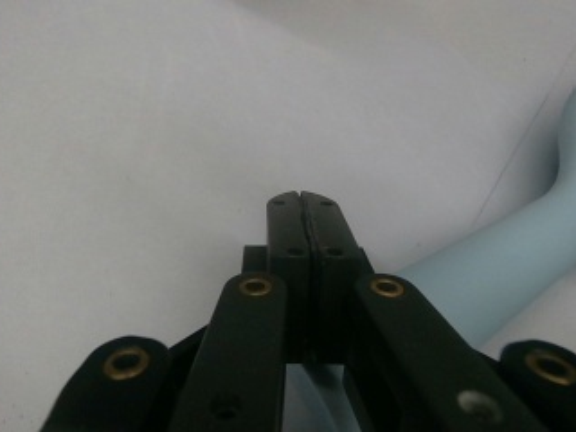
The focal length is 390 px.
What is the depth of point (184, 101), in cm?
15.4
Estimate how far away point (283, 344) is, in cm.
5.9
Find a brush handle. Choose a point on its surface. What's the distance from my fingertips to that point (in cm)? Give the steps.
Where the fingertips would meet: pixel (298, 238), depth ≈ 11.2 cm
Brush handle: pixel (481, 279), depth ≈ 9.1 cm
Forward = object depth − fingertip depth = 9.1 − 11.2 = -2.1 cm
Right of the fingertips ≈ 4.1 cm
Down from the fingertips ≈ 0.8 cm
Total distance = √(forward² + right² + down²) = √((-2.1)² + 4.1² + 0.8²) = 4.7 cm
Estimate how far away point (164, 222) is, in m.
0.13
